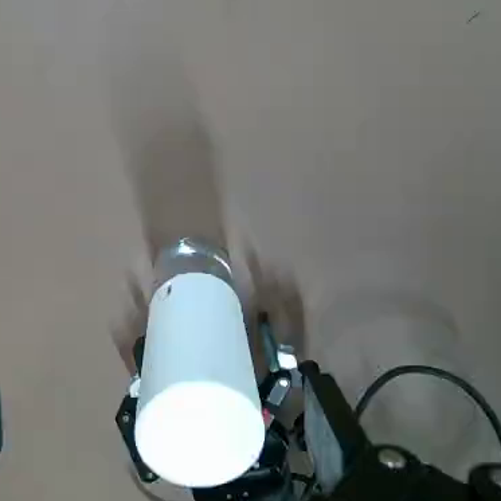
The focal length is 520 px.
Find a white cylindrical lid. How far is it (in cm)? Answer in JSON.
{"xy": [200, 422], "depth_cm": 22.6}
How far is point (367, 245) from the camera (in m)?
0.393
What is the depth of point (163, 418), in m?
0.225
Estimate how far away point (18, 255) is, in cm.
39.3
